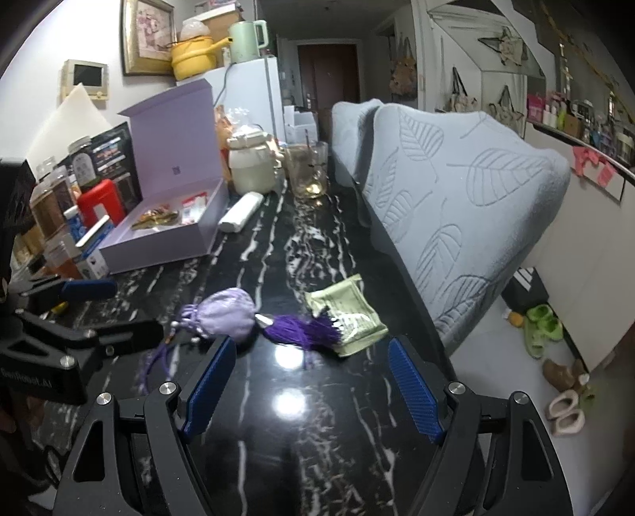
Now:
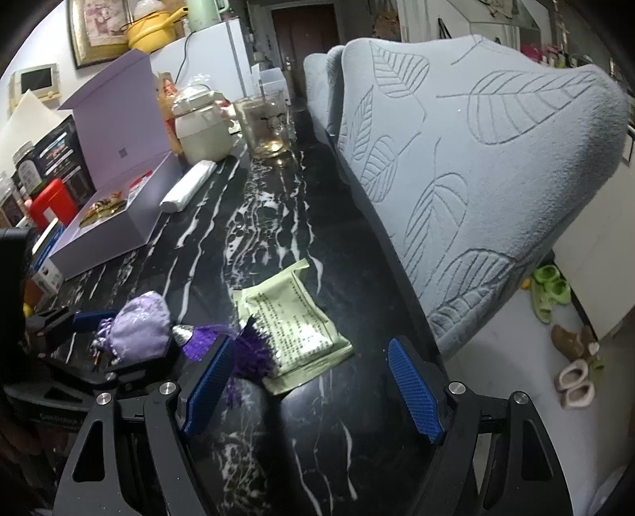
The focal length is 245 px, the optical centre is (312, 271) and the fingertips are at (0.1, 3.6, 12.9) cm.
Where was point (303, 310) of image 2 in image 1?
[358, 305]
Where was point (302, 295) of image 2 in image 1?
[358, 296]
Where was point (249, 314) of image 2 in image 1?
[320, 307]
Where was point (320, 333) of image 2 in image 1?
[369, 319]
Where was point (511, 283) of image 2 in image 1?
[488, 296]
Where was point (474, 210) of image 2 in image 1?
[465, 250]
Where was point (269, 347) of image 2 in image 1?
[338, 325]
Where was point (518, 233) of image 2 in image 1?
[491, 263]
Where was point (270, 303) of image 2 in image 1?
[334, 301]
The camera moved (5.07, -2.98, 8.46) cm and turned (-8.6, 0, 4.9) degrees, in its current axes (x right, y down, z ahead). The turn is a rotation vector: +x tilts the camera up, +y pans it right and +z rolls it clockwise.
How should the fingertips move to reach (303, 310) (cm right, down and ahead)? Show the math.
Match in image 1: (358, 305)
Lens distortion: small
Without the rotation = (358, 305) rotated by (8.6, 0, -4.9) degrees = (359, 264)
Disparity in x = 359 - 303 = 56 px
Pixels from centre = 359 - 312 = 47 px
Depth = (focal length * move right - pixels from centre * move ahead) / disparity = (245 * 5.07 - 47 * 8.46) / 56 = (1242.15 - 397.62) / 56 = 844.53 / 56 = 15.1 cm
Right of the camera = (x - centre x) * depth / focal length = (303 - 312) * 15.1 / 245 = -0.6 cm
Down from the camera = (y - centre y) * depth / focal length = (310 - 271) * 15.1 / 245 = 2.4 cm
Offset = (right, down, depth) - fingertips = (-0.6, 2.4, 15.1) - (0.1, 3.6, 12.9) = (-0.7, -1.2, 2.2) cm
Would closing now pinch that exact spot? no
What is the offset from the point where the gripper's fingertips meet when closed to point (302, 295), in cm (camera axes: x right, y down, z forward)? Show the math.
Match in image 1: (358, 296)
Lens distortion: small
Without the rotation = (358, 296) rotated by (8.6, 0, -4.9) degrees = (358, 255)
Disparity in x = 358 - 302 = 56 px
Pixels from centre = 358 - 312 = 46 px
Depth = (focal length * move right - pixels from centre * move ahead) / disparity = (245 * 5.07 - 46 * 8.46) / 56 = (1242.15 - 389.16) / 56 = 852.99 / 56 = 15.2 cm
Right of the camera = (x - centre x) * depth / focal length = (302 - 312) * 15.2 / 245 = -0.6 cm
Down from the camera = (y - centre y) * depth / focal length = (295 - 271) * 15.2 / 245 = 1.5 cm
Offset = (right, down, depth) - fingertips = (-0.6, 1.5, 15.2) - (0.1, 3.6, 12.9) = (-0.7, -2.1, 2.3) cm
Would closing now pinch that exact spot? no
